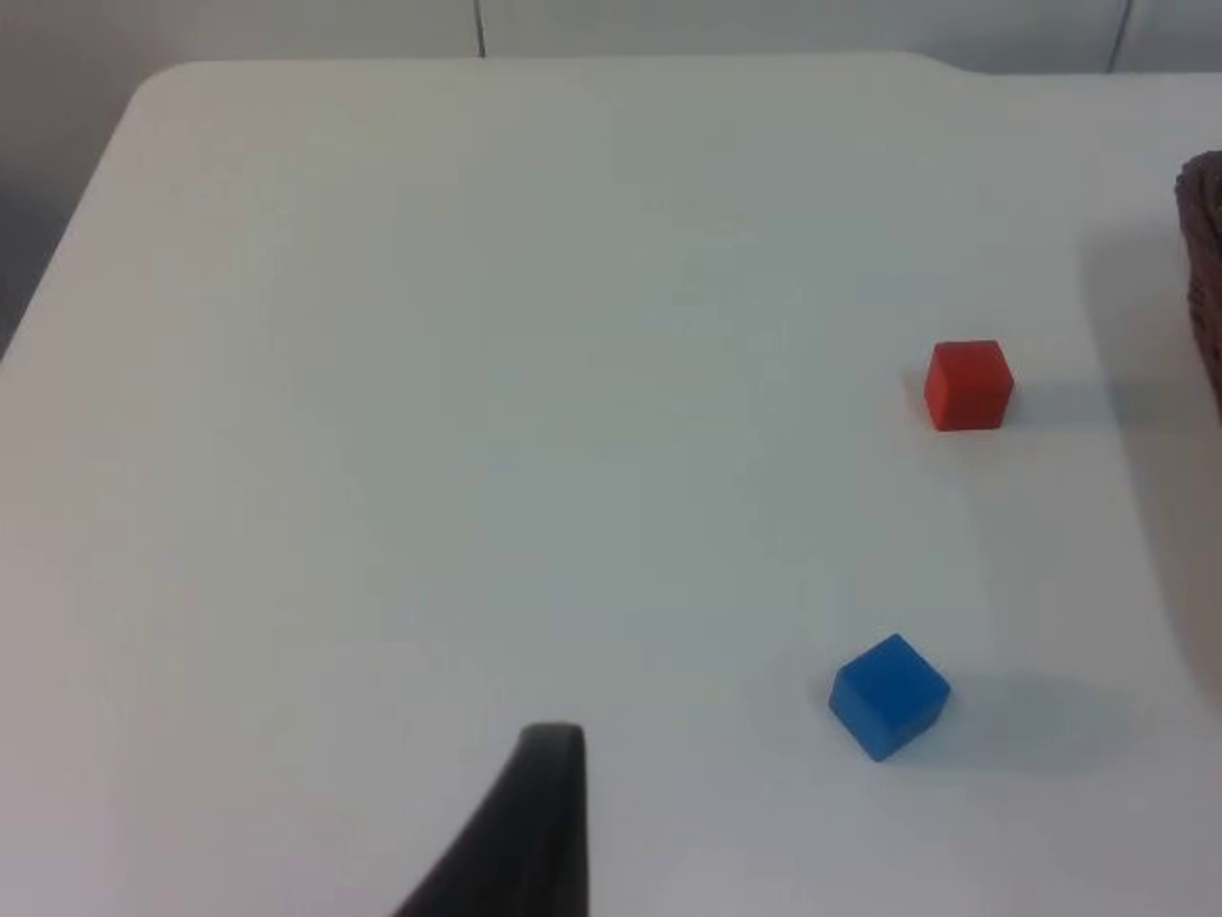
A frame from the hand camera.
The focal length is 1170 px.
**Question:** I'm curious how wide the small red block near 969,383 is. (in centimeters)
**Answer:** 4

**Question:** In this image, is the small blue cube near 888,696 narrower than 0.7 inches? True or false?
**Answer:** False.

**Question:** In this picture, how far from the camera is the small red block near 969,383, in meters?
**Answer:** 0.52

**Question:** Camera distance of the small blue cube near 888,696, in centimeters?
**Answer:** 42

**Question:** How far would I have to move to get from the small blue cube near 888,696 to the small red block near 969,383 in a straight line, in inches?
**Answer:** 7

